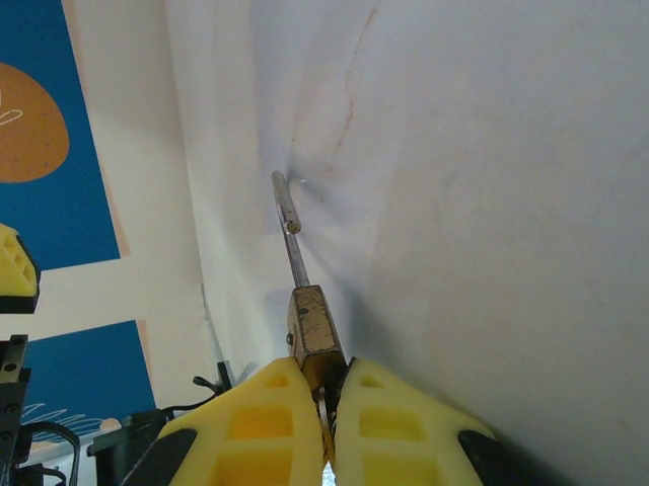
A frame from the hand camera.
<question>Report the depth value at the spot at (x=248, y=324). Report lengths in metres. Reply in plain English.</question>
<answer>The spot at (x=248, y=324) sits 0.286 m from the camera.</answer>
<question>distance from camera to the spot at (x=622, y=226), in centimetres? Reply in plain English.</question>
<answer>The spot at (x=622, y=226) sits 4.0 cm from the camera.</answer>
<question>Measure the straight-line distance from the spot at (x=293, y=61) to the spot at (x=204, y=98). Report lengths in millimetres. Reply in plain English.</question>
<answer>The spot at (x=293, y=61) and the spot at (x=204, y=98) are 219 mm apart.</answer>
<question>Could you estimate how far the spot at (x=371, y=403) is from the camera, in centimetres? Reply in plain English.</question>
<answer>The camera is separated from the spot at (x=371, y=403) by 7.2 cm.</answer>
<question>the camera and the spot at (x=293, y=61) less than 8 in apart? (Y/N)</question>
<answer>Y</answer>
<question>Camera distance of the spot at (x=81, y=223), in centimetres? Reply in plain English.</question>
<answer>Looking through the camera, the spot at (x=81, y=223) is about 62.1 cm away.</answer>
